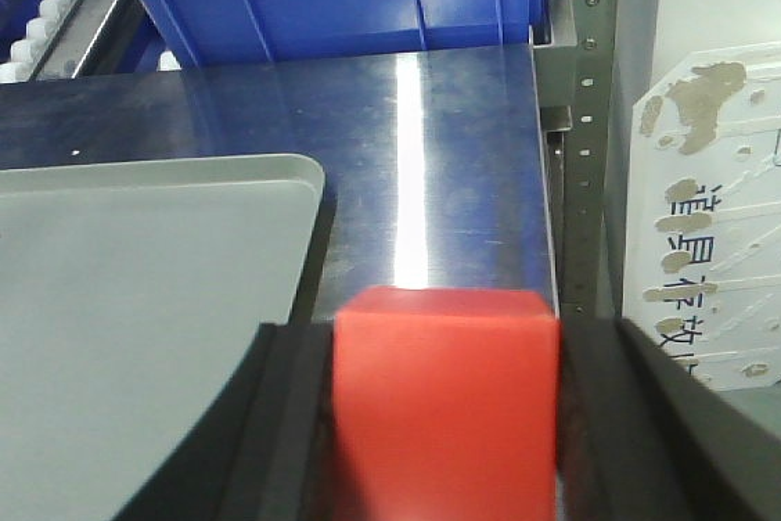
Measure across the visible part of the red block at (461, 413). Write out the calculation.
Physical size ≈ 3.1 cm
Edges: (333, 411), (554, 415)
Apparent size = √((554 - 333)² + (415 - 411)²) = 221 px
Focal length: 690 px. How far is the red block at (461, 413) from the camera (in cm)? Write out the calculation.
Distance from the camera = focal length · physical size / apparent size = 690 · 3.1 / 221 = 9.7 cm
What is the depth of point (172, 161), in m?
0.47
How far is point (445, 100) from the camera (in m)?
0.52
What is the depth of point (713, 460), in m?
0.07
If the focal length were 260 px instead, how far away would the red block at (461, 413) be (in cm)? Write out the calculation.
Distance from the camera = focal length · physical size / apparent size = 260 · 3.1 / 221 = 3.6 cm
